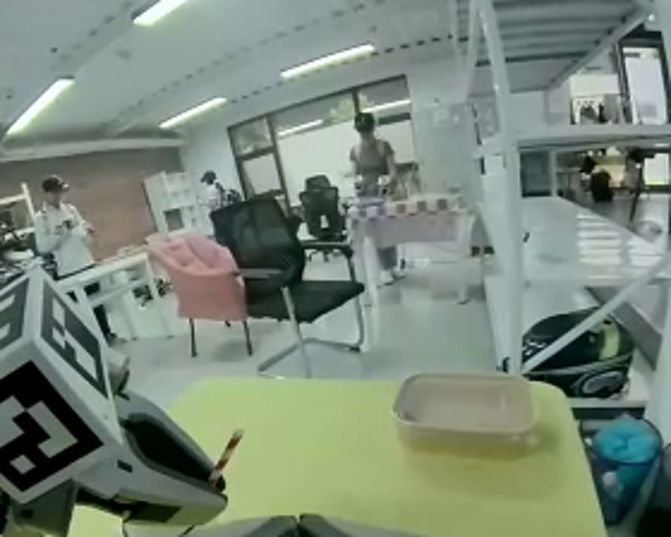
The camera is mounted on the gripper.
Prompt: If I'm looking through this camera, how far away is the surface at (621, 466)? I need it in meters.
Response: 0.736 meters.

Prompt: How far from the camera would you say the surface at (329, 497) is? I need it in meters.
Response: 0.338 meters.

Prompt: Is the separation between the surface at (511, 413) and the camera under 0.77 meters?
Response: Yes.

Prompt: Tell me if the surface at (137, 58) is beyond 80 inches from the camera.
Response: Yes.

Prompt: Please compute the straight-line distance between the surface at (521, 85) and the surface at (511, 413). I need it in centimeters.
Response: 242.7 centimeters.

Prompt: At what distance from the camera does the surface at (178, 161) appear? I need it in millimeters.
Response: 5907 millimeters.

